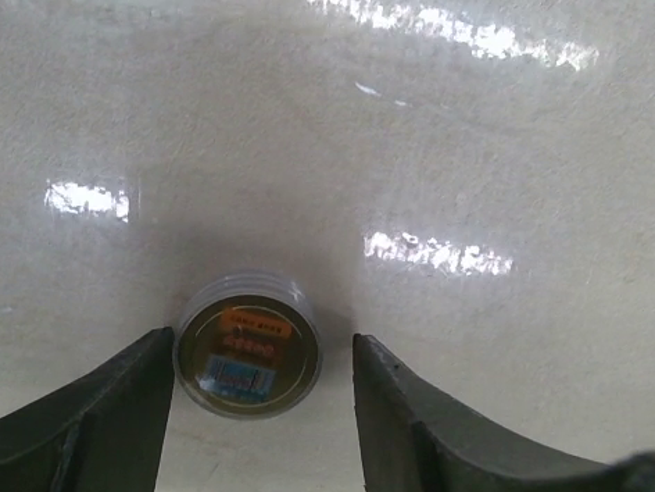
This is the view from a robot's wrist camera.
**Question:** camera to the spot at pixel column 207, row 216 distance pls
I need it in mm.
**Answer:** 139 mm

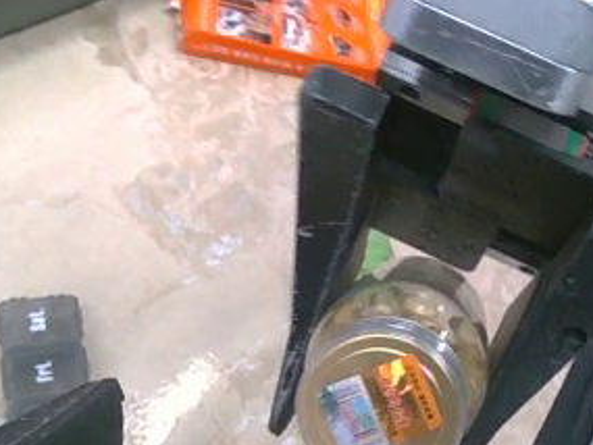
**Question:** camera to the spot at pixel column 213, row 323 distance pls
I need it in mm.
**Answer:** 473 mm

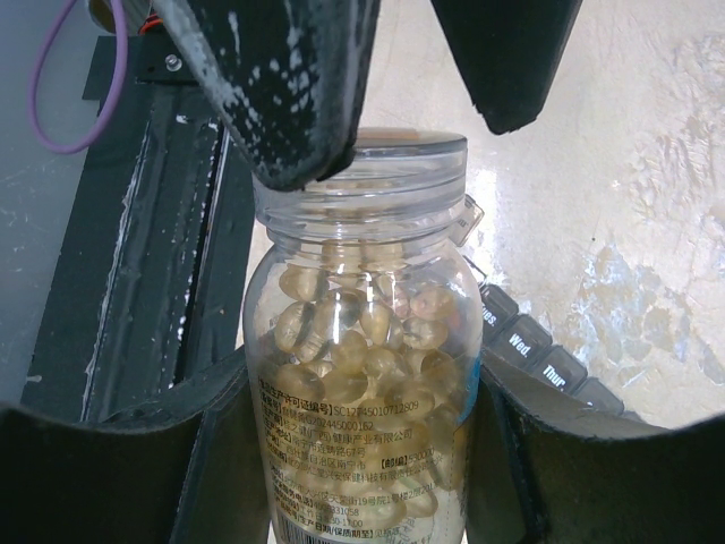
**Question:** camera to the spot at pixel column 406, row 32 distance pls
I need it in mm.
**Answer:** 379 mm

